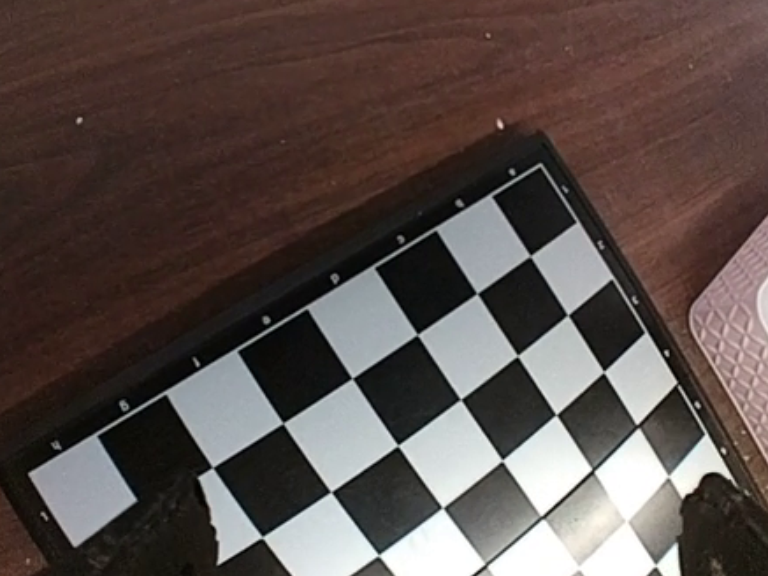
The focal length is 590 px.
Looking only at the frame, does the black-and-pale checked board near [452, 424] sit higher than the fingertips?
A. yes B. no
A.
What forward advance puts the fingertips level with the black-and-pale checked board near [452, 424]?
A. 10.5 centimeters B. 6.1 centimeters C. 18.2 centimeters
A.
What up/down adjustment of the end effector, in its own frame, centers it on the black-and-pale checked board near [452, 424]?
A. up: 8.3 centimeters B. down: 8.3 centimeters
B.
